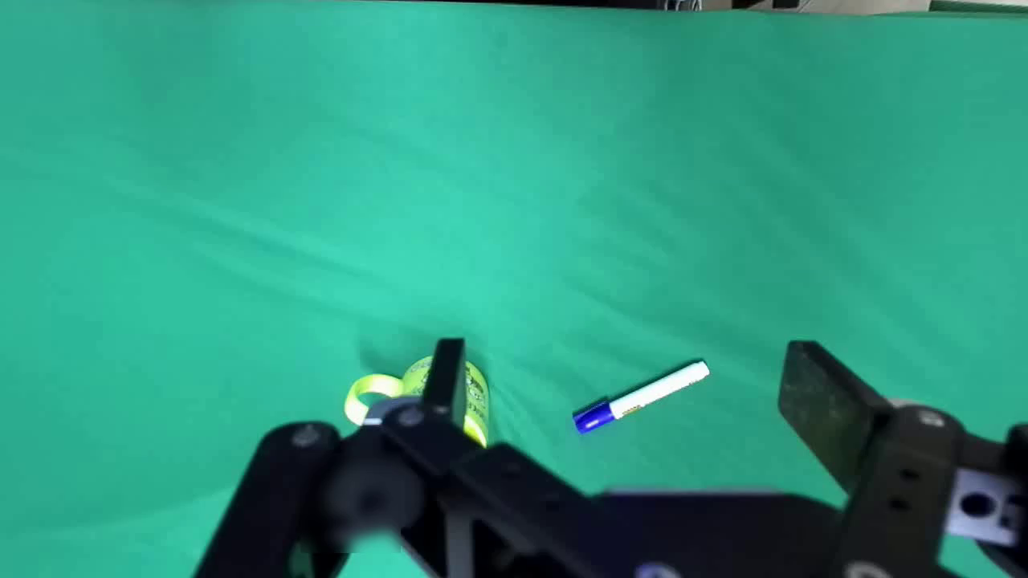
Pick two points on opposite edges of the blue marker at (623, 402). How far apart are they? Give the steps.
True size ≈ 13.3 cm
Opposite edges: (575, 423), (707, 368)
Size in the image = sqrt((707 - 575)^2 + (423 - 368)^2) = 143 px
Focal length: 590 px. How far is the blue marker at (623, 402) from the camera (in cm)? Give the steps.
Distance = focal length * true size / size in the image = 590 * 13.3 / 143 = 54.9 cm
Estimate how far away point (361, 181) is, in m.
0.493
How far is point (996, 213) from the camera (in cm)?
51.1
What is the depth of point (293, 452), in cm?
10.2
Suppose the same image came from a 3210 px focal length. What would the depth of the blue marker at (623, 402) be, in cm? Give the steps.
Distance = focal length * true size / size in the image = 3210 * 13.3 / 143 = 298.6 cm
